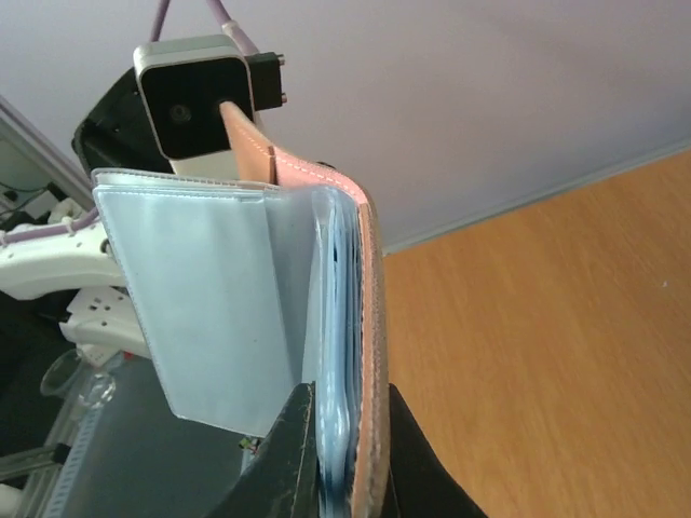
what is distance of pixel (353, 377) to the camera
~0.077m.
which is deeper pixel (36, 57) or pixel (105, 328)
Pixel (36, 57).
i need the depth for pixel (83, 79)
~0.571m.
Pixel (204, 490): more than 0.4m from the lens or not? Reply YES or NO.
YES.
Of the two, pixel (117, 327) and pixel (235, 66), which is closest to the camera?
Pixel (235, 66).
How far is pixel (117, 327) from pixel (353, 377)?
~0.453m.
